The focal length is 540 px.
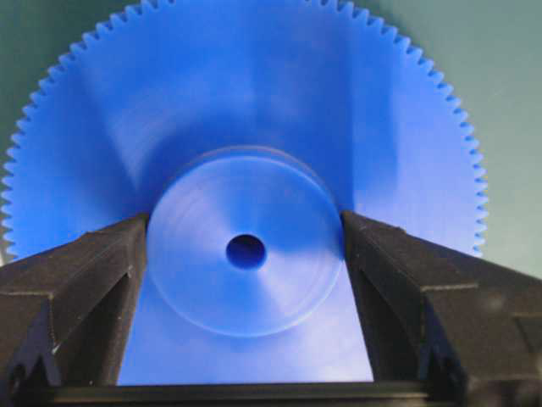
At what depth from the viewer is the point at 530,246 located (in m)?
0.207

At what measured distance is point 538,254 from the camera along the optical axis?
0.210 metres

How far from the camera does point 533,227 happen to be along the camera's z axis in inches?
8.07

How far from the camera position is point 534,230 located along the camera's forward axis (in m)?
0.206

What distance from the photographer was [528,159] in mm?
194
